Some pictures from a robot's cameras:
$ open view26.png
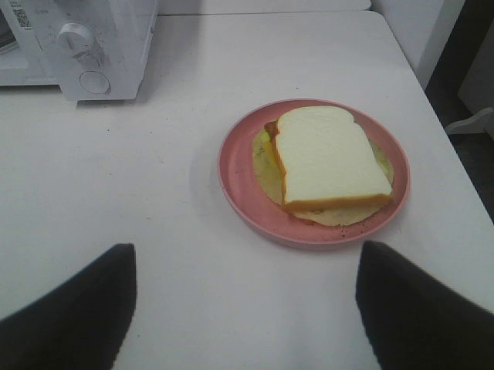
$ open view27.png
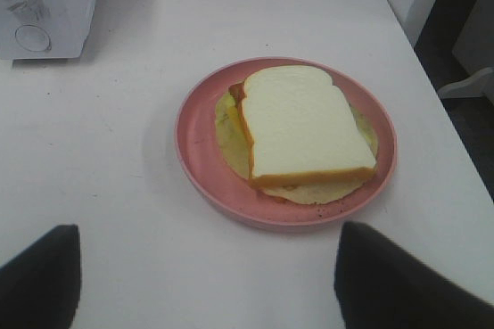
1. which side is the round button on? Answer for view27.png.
left
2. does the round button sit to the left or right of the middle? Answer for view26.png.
left
